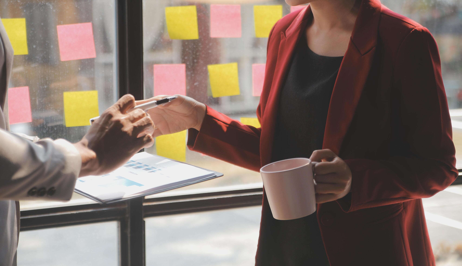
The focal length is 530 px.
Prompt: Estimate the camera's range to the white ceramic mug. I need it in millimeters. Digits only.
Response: 789

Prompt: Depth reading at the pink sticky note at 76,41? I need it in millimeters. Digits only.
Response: 1173

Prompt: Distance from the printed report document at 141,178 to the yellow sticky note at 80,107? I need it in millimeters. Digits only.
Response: 346

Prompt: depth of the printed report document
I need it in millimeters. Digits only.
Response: 943

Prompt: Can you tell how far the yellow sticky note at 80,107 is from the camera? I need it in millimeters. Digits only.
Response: 1203

